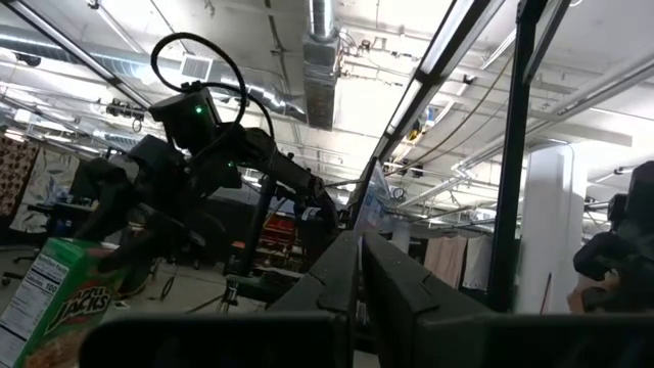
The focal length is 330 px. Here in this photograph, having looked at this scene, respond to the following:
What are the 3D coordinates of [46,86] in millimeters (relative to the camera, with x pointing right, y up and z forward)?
(-4125, 1469, 4769)

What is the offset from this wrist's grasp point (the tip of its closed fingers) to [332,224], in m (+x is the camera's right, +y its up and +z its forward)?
(-0.005, -0.055, 0.553)

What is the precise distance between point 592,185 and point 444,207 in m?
2.02

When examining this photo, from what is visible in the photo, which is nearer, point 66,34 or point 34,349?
point 34,349

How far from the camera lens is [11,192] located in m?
4.93

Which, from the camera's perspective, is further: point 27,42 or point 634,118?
point 27,42

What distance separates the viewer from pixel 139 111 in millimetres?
5097

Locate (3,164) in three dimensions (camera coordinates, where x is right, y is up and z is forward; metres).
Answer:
(-4.853, 0.346, 4.882)

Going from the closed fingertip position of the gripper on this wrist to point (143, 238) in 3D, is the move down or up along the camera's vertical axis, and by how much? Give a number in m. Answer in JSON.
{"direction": "down", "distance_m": 0.036}

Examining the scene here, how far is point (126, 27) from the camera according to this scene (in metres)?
3.58

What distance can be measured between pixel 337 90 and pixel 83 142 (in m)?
4.37

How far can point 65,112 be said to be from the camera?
5.22 metres

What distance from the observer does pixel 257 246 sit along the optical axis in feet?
4.25

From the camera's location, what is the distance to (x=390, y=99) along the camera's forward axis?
150.31 inches

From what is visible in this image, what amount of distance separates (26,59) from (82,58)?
1234mm

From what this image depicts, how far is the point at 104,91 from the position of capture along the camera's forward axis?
487.7 cm

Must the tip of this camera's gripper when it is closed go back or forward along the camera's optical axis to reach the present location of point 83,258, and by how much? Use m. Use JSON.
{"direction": "forward", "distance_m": 0.193}

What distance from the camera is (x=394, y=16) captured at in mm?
2785

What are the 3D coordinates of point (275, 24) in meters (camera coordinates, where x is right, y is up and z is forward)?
(-0.515, 1.543, 3.116)

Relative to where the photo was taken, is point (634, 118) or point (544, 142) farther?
point (544, 142)

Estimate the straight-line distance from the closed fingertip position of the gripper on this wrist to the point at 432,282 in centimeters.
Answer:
4.1

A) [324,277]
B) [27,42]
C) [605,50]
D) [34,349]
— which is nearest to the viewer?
[324,277]

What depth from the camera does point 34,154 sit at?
5.22m

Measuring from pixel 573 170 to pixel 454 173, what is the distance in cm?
159.5

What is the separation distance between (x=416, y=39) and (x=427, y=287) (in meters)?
3.28

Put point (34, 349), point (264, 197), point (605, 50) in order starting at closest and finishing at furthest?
point (34, 349), point (264, 197), point (605, 50)

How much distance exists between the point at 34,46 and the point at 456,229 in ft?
20.26
